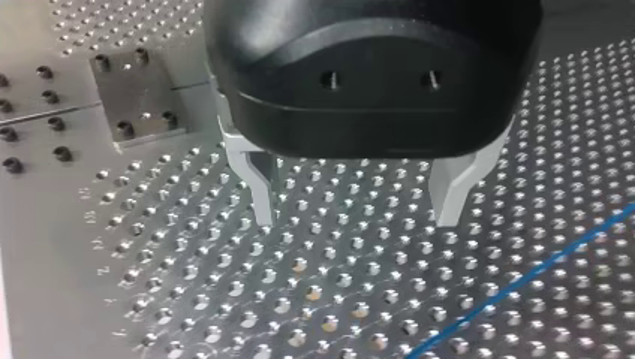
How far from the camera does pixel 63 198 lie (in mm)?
285

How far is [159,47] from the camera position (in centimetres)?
38.8

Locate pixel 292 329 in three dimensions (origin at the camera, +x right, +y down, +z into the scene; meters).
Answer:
(-0.016, 0.075, 0.249)

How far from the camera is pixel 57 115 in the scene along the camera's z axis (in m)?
0.326

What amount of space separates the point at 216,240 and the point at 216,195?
35 millimetres

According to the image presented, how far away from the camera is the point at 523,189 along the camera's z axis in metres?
0.335

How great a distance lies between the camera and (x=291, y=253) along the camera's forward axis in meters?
0.278

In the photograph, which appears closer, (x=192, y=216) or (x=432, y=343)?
(x=432, y=343)

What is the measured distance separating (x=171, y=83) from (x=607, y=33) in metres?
0.458

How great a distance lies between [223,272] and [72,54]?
0.780 ft

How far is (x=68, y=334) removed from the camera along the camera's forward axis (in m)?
0.234

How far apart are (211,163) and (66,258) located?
0.346 ft

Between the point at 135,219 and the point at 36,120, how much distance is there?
11.6 cm

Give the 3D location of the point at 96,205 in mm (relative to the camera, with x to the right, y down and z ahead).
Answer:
(-140, 7, 284)

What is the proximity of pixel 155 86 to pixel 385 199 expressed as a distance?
0.197 meters

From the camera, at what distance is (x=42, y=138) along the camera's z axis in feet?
1.024

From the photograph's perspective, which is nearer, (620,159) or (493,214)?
(493,214)

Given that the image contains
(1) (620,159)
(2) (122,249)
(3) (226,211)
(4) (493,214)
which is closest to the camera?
(2) (122,249)

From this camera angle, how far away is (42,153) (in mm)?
304

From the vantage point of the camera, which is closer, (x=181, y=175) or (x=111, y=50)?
(x=181, y=175)

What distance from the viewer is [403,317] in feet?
0.856

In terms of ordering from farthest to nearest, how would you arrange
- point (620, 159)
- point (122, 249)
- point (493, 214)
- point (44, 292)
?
point (620, 159) > point (493, 214) > point (122, 249) > point (44, 292)

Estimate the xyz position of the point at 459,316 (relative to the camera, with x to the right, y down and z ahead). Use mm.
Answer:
(79, 72, 266)
